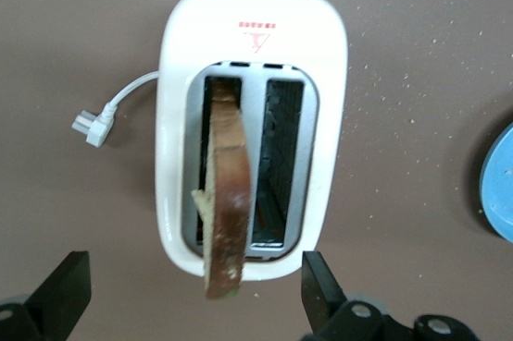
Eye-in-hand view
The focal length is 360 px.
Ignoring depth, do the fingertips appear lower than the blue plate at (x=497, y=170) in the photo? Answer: Yes.
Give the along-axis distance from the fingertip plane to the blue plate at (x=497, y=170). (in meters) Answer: 0.257 m.
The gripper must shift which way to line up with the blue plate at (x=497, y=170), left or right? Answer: Should be right.
